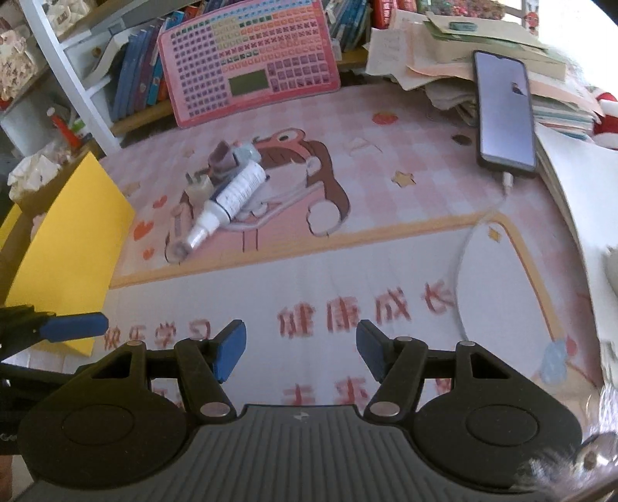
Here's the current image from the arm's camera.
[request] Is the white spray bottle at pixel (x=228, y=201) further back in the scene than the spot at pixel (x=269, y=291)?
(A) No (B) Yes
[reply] (B)
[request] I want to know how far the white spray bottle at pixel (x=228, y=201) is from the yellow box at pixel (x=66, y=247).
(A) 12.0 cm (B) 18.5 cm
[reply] (B)
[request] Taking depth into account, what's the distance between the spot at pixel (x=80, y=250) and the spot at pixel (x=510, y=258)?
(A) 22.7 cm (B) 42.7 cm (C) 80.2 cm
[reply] (B)
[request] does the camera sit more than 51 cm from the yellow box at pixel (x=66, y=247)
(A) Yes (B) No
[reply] (B)
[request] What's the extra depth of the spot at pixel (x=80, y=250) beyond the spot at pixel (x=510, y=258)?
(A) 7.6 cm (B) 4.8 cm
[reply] (B)
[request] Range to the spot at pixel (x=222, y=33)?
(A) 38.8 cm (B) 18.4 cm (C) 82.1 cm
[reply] (A)
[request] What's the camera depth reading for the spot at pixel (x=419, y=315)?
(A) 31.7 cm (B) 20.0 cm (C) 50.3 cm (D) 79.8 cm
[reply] (B)
